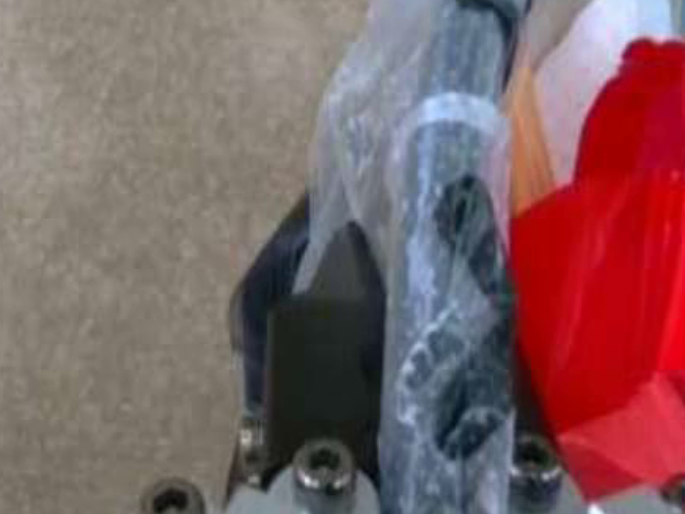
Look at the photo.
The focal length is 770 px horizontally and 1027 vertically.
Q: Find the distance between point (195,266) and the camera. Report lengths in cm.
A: 50 cm
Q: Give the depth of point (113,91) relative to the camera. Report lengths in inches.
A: 21 in
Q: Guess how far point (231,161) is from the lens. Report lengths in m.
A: 0.54 m
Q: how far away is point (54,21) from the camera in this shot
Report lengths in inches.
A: 21 in
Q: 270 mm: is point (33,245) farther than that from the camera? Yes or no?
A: yes
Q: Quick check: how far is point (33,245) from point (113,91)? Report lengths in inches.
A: 4 in
